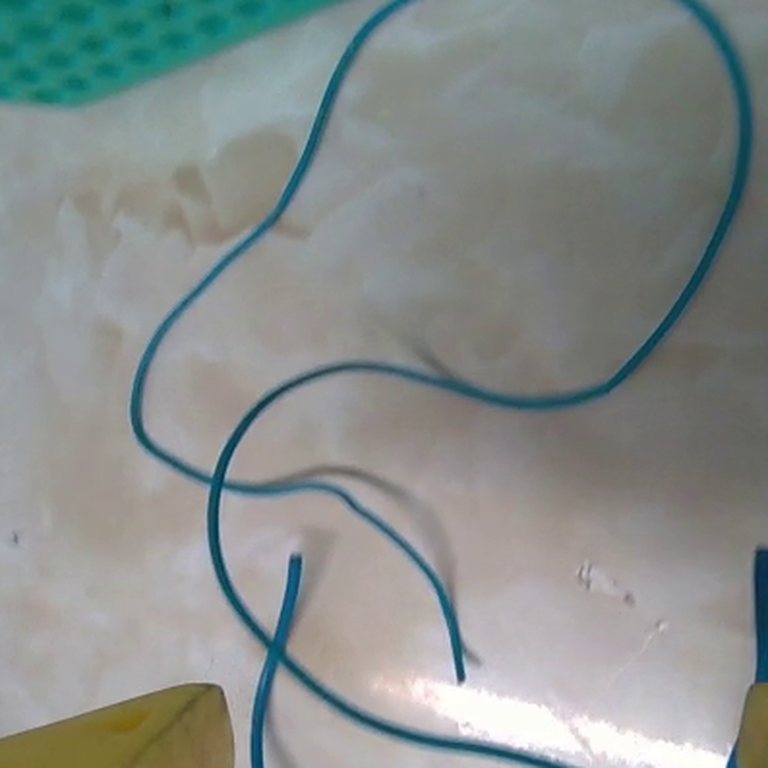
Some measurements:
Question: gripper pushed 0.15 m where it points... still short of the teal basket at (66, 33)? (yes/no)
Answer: no

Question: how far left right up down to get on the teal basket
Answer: 0.083 m left; 0.079 m up

